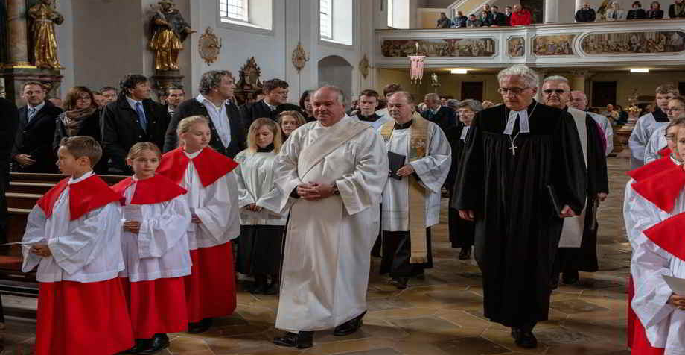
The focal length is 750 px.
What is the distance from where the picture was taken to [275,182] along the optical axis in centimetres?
476

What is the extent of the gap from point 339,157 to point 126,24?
9986 millimetres

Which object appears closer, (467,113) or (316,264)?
(316,264)

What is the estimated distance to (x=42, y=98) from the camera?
705 cm

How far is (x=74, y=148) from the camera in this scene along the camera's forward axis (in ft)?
13.2

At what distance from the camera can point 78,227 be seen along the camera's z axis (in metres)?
3.97

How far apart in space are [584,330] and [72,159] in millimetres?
3423

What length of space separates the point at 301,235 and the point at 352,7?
669 inches

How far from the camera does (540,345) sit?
4700 millimetres

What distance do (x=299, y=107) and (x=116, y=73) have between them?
627cm

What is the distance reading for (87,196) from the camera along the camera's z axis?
3.98 meters

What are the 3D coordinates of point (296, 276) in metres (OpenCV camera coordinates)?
(-0.28, 0.61, 4.63)

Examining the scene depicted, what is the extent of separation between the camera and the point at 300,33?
18.2 meters

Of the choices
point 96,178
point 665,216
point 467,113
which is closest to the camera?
point 665,216

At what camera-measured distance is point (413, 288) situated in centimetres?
621

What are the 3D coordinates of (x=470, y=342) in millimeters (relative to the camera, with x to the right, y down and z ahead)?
(813, 1050, 4767)

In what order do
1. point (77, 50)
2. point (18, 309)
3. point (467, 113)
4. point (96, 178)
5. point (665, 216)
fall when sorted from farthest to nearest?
point (77, 50), point (467, 113), point (18, 309), point (96, 178), point (665, 216)

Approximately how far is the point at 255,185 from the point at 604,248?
4.24 metres

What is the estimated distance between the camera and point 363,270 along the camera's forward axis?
4.77 metres

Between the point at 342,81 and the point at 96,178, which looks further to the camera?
the point at 342,81

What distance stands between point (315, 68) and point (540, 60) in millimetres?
6796

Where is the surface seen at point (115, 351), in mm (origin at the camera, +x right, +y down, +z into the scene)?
(-1261, 963, 4156)
